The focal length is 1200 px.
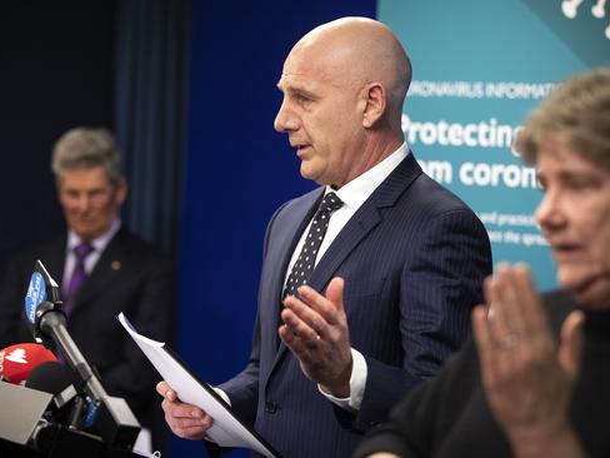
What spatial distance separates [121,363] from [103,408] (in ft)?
9.80

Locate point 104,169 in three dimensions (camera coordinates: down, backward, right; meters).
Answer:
(-0.26, -5.20, -0.87)

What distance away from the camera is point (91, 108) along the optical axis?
6056 millimetres

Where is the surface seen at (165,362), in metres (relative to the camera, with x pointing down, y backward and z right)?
(0.26, -2.34, -0.27)

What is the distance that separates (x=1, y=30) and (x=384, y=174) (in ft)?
11.5

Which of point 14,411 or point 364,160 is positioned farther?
point 364,160

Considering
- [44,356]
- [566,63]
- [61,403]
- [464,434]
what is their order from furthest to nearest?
[566,63] → [44,356] → [61,403] → [464,434]

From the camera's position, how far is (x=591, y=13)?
3959 millimetres

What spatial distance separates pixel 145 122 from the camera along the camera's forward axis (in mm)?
5875

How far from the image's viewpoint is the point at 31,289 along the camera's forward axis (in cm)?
220

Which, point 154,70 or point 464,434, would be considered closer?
point 464,434

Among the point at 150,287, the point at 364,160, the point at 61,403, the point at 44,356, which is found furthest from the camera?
the point at 150,287

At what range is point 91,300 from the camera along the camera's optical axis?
4954mm

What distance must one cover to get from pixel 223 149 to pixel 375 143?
2515mm

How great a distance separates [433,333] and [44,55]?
153 inches

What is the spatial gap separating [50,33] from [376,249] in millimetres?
3654

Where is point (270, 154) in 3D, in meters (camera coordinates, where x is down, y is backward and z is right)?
(-0.32, -5.16, -0.15)

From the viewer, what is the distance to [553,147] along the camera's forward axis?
1.62 metres

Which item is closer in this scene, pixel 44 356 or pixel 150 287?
pixel 44 356

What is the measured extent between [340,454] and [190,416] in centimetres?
35

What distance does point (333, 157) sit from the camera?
289 centimetres

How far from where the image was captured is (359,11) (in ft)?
15.5

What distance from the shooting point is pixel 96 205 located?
513 centimetres
